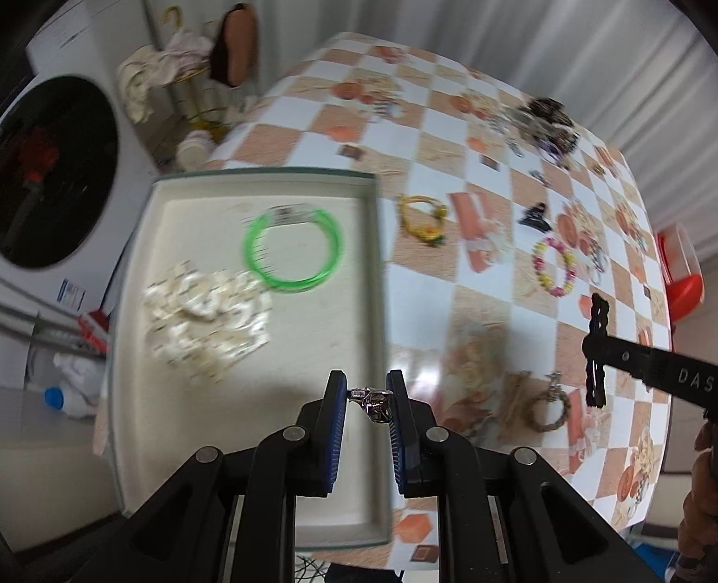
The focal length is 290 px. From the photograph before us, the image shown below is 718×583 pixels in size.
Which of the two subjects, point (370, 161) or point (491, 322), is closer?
point (491, 322)

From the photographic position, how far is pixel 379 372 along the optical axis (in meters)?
0.208

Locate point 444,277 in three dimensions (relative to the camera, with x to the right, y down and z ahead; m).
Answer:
(0.077, -0.013, 0.249)

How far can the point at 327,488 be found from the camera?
6.1cm

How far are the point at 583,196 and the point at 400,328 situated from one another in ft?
1.273

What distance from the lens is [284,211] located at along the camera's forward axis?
0.228 metres

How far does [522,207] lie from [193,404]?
0.393 metres

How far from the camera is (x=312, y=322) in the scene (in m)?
0.216

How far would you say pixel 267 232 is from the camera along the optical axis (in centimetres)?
23.4

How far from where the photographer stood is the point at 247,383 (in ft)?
0.632

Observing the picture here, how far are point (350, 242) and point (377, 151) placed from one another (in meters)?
0.127

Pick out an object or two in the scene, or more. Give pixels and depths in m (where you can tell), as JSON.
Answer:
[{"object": "matt tray", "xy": [252, 433], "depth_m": 0.181}, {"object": "translucent green plastic bangle", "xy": [293, 251]}, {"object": "cream cloth scrunchie", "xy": [206, 313], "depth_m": 0.183}, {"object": "small silver charm", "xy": [375, 402], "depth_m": 0.115}]

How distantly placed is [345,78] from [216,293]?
14.21 inches

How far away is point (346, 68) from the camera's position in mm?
352

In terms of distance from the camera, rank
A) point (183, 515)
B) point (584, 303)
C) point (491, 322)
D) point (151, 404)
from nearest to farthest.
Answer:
point (183, 515), point (151, 404), point (491, 322), point (584, 303)

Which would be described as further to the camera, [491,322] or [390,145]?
[390,145]

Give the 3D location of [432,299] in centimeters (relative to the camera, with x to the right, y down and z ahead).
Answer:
(6.3, 0.6, 24.1)

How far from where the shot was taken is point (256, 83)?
0.733 metres
